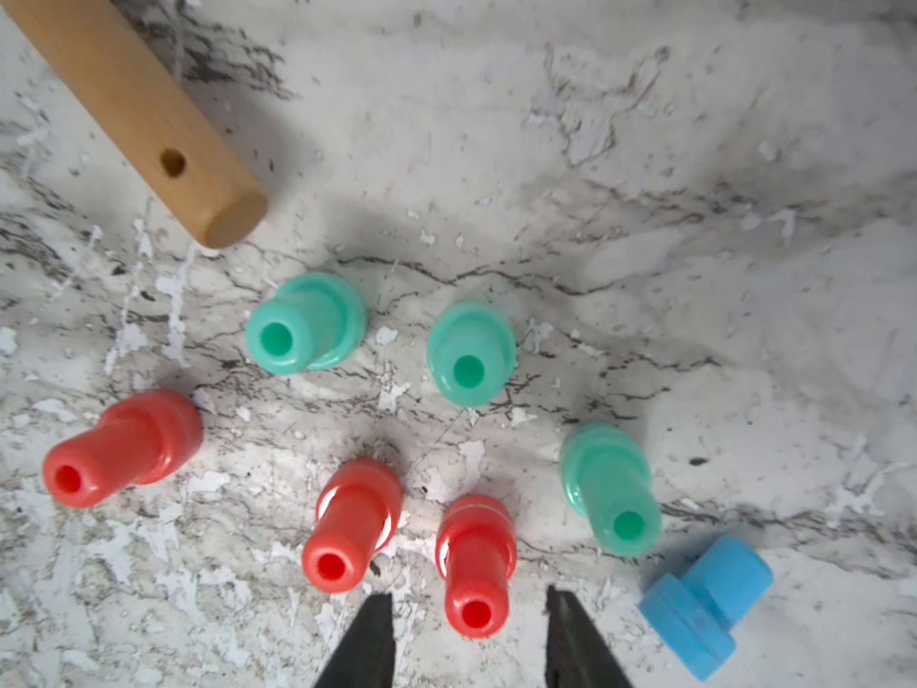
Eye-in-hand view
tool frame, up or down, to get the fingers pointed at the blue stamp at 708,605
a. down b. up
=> a.
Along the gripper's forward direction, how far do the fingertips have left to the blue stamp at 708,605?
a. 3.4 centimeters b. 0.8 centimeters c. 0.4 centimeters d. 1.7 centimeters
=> a.
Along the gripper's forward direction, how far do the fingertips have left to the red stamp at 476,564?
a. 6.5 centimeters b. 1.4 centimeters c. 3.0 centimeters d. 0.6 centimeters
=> c.
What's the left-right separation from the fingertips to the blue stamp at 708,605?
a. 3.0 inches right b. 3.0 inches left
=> a.
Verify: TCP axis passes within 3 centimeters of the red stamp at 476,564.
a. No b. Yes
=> b.
